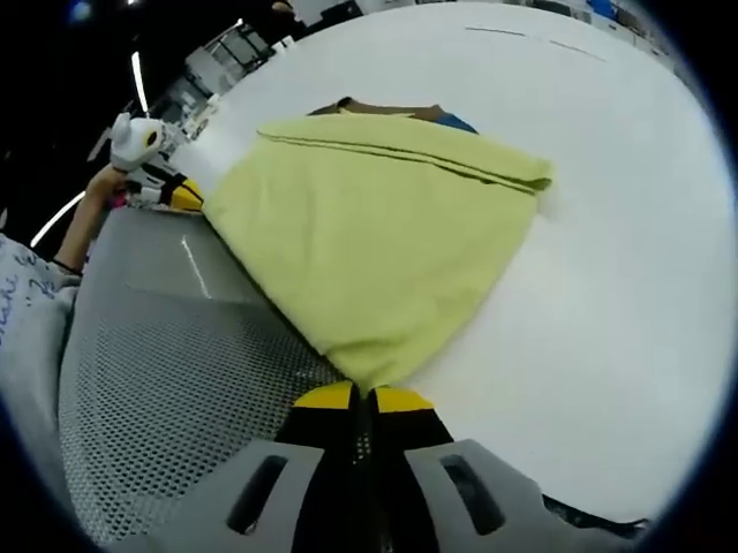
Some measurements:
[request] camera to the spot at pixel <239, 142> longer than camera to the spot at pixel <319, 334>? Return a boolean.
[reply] true
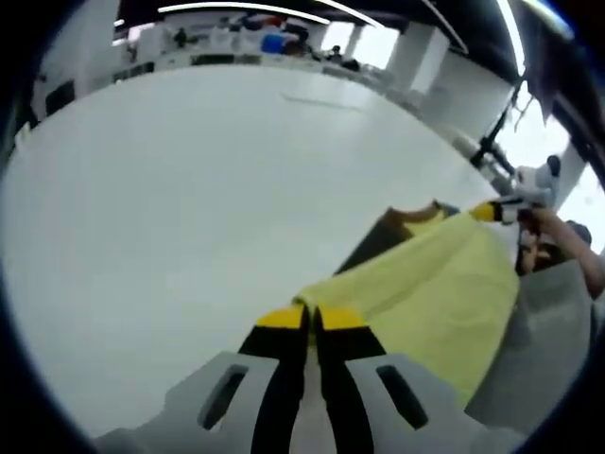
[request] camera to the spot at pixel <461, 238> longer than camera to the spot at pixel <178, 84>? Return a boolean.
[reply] false
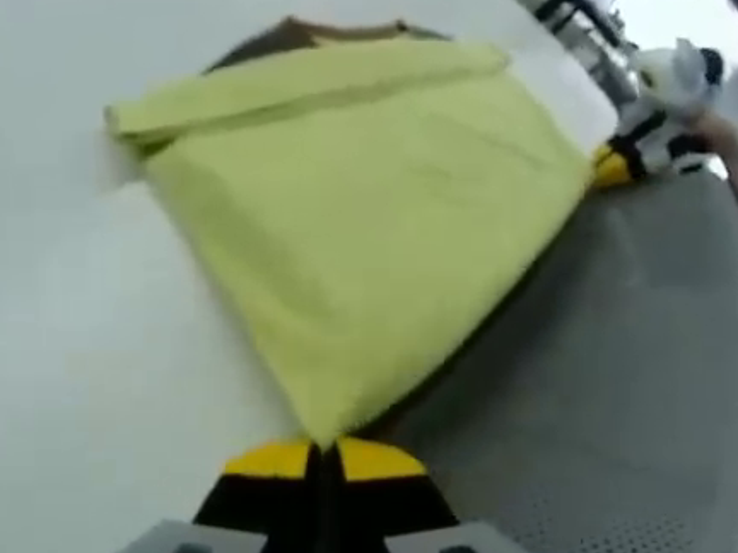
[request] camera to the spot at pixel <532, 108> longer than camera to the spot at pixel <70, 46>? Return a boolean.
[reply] true
